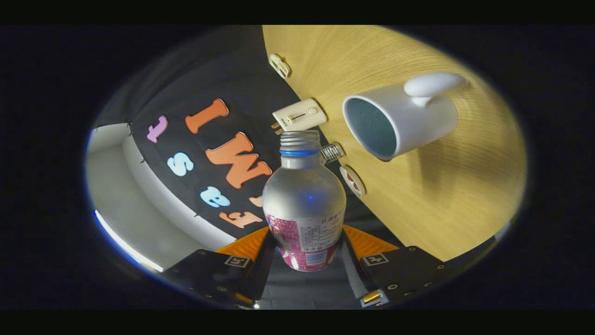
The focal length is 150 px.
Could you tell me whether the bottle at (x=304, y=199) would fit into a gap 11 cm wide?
yes
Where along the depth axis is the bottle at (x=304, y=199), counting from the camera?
96 mm
